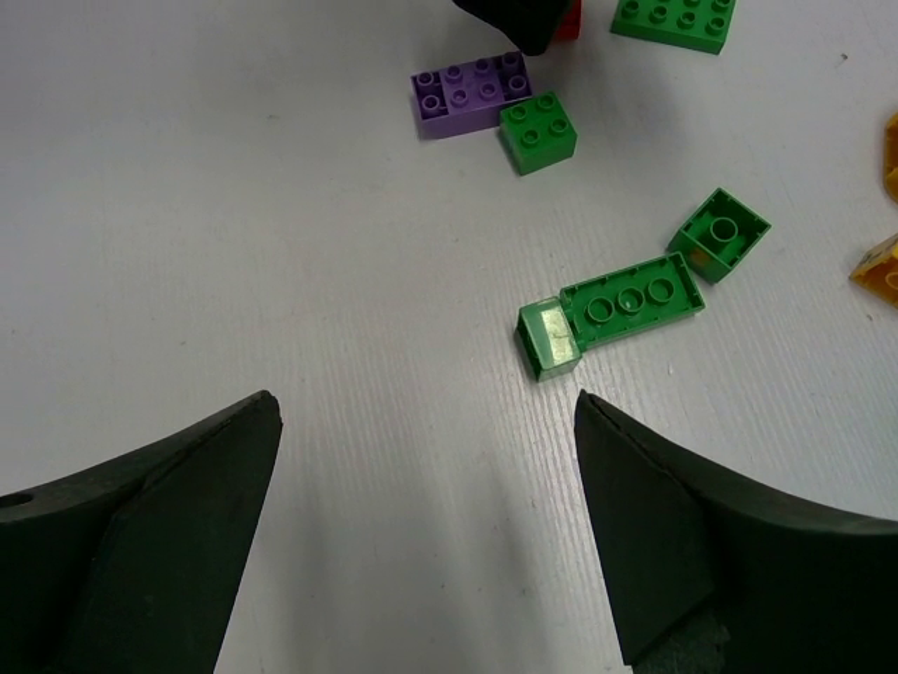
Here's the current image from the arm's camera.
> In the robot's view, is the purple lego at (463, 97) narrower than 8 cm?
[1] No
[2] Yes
[2] Yes
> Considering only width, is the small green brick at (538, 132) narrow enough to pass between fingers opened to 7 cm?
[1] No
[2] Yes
[2] Yes
